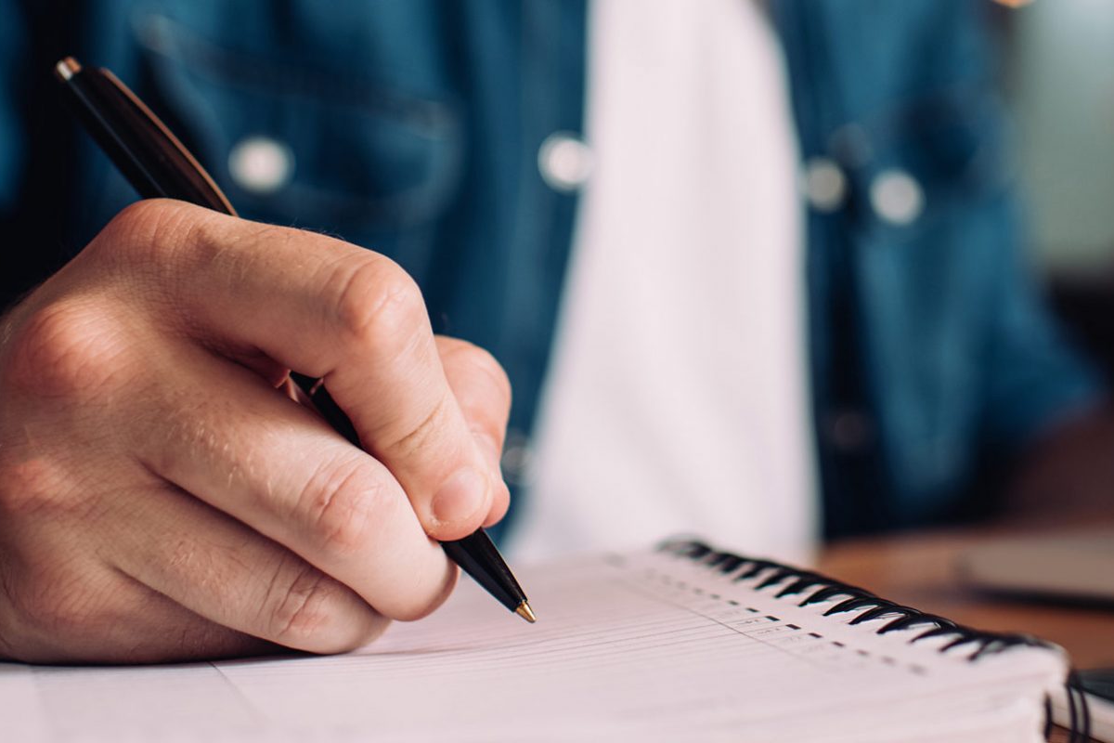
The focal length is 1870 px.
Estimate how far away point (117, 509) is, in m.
0.305
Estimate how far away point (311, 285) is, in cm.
29.4
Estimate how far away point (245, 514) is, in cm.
30.4
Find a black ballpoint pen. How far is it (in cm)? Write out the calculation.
Position in the image: (194, 186)
Edge pixels: (66, 58), (528, 620)
Apparent span = √((528 − 66)² + (620 − 58)²) = 728 px
Physical span ≈ 13.0 cm
Distance from the camera = focal length × physical span / apparent span = 1870 × 13.0 / 728 = 33.4 cm
